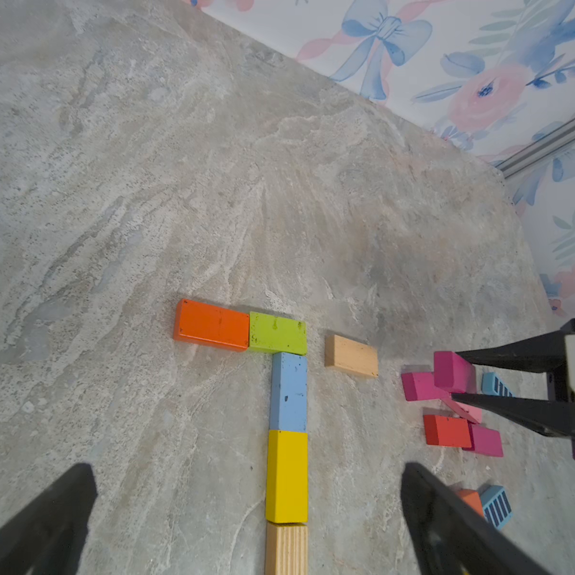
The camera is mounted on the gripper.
Q: How far laterally do the gripper fingers have to travel to be aligned with the green flat block near <278, 334> in mm? Roughly is fine. Digits only. Count left as positive.
A: -26
Q: Advance the TCP 400 mm along its approach direction: would it remain short of the orange flat block near <212, 324>?
A: No.
Q: Check the distance from my fingertips to the held magenta block near <450, 370>. Use mm. Roughly is fine. Digits only.
A: 246
Q: Measure the sideways offset of the orange flat block near <212, 324> from the jaws. Use mm. Roughly is fine. Digits only. Count left as positive.
A: +29
Q: would 140 mm of forward travel leave the gripper short of the green flat block near <278, 334>
A: Yes.
